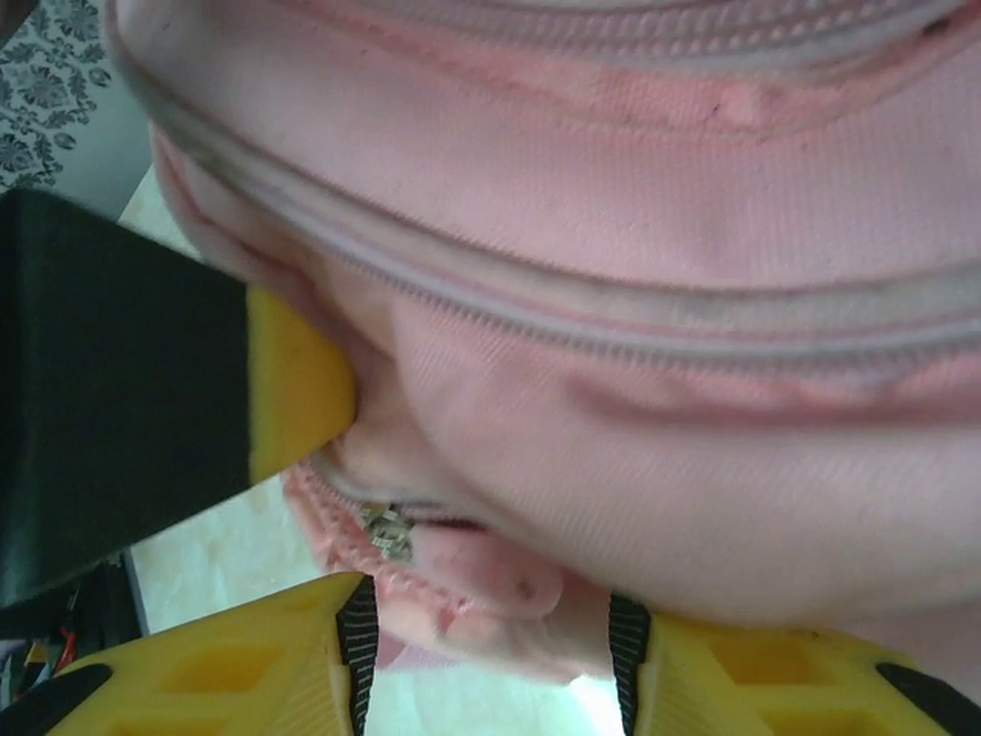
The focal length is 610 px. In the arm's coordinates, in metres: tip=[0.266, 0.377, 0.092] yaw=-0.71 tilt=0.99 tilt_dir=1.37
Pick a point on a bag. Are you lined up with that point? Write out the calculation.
Bag: pixel (638, 259)
Where the gripper would land if lowered vertically: (529, 602)
Error right in the image: about 0.037 m
Error up in the image: about 0.037 m
Image right, in the arm's axes = (cos(yaw), sin(yaw)) = (cos(-0.71), sin(-0.71)) = (0.758, -0.652)
Image up, in the arm's axes = (-sin(yaw), cos(yaw)) = (0.652, 0.758)
Move = error right * image right + error up * image up = 0.037 * (0.758, -0.652) + 0.037 * (0.652, 0.758) = (0.052, 0.004) m
Goal = tip + move = (0.266, 0.377) + (0.052, 0.004) = (0.318, 0.381) m
Distance to move = sqrt(0.052^2 + 0.004^2) = 0.052 m
Lined up (within 0.02 m)? 0.052 >= 0.02, so no
